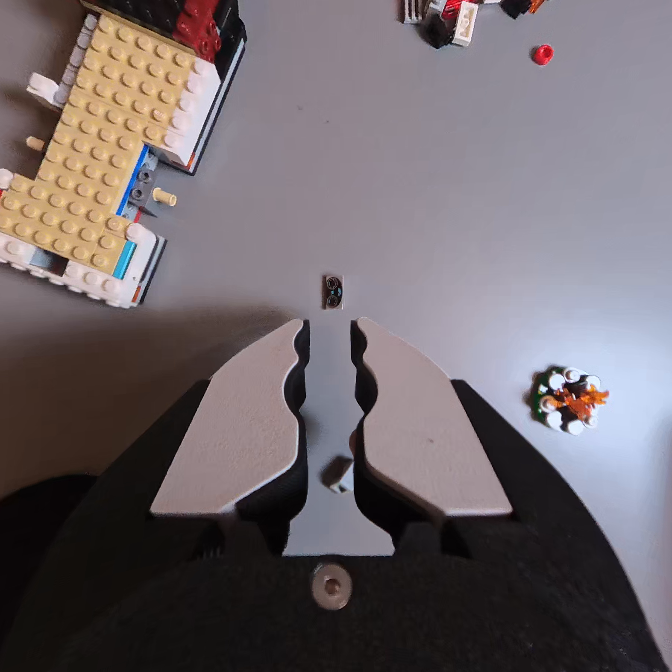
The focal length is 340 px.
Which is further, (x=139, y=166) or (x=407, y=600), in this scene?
(x=139, y=166)

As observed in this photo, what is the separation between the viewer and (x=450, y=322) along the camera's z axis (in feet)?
0.559

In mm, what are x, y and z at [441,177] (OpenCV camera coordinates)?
(52, -77, 170)

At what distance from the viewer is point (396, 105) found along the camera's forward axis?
169 millimetres

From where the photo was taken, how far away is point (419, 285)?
170mm

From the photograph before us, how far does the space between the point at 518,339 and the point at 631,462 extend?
8.6 cm

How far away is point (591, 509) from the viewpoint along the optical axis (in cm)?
17.4

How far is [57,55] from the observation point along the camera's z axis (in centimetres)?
16.0

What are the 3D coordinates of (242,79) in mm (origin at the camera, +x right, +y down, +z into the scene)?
(-44, -120, 165)

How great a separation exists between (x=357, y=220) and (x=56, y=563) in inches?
6.18

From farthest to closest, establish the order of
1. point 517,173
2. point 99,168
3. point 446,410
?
1. point 517,173
2. point 99,168
3. point 446,410

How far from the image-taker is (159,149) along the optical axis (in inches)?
5.68

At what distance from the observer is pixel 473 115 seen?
171 mm

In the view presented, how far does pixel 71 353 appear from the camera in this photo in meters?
0.160

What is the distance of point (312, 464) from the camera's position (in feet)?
0.544

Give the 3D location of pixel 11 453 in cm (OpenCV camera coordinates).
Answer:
(-15.1, 5.5, 15.8)

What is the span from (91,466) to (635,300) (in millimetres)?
279

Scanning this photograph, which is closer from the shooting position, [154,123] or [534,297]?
[154,123]

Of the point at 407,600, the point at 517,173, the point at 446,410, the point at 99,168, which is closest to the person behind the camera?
the point at 407,600

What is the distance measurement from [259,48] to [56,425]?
201mm

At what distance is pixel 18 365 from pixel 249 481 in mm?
159

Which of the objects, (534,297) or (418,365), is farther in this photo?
(534,297)

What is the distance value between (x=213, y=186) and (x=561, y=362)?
191 millimetres
